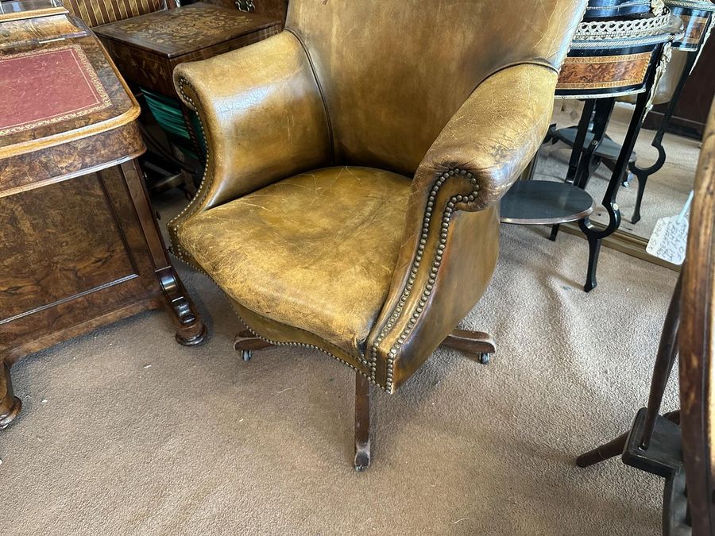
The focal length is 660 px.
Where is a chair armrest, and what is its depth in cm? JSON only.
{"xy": [459, 216], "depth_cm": 123.6}
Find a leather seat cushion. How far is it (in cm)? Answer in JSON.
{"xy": [308, 249], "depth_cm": 144.0}
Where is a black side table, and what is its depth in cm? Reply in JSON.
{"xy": [599, 86], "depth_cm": 165.0}
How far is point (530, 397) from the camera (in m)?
1.740
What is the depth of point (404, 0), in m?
1.549
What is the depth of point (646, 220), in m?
2.172
